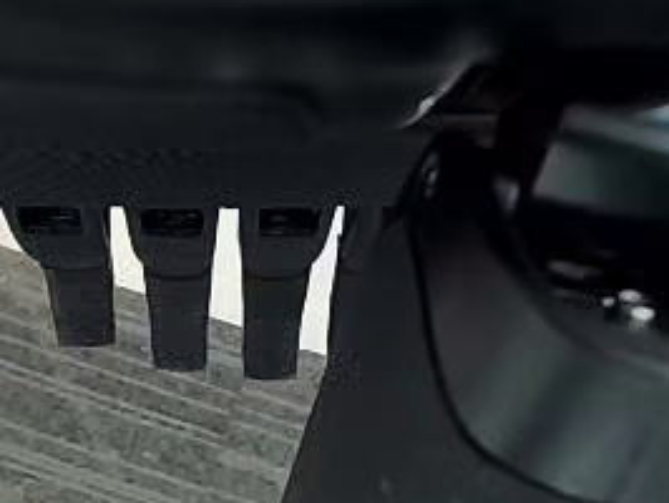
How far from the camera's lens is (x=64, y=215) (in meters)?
0.109

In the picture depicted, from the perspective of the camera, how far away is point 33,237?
115 millimetres

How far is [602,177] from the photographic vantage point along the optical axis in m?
0.059

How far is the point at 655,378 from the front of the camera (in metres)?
0.053

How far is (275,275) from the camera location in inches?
5.13

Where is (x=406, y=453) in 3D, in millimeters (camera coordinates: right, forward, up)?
(6, 60, -16)

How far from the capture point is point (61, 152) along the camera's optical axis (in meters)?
0.075

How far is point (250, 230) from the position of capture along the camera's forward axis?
110 millimetres

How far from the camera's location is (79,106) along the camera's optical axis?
63 millimetres

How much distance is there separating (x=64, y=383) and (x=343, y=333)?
558mm

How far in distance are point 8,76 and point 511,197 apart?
3.9cm

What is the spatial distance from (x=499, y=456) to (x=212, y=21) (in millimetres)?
37

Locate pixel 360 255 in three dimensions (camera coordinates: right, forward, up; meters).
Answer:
(0.003, 0.096, -0.001)

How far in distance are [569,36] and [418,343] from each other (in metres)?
0.024

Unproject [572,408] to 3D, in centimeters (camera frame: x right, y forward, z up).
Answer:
(1.6, 5.4, -1.1)

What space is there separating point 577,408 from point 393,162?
0.032 meters

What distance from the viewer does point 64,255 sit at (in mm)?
124
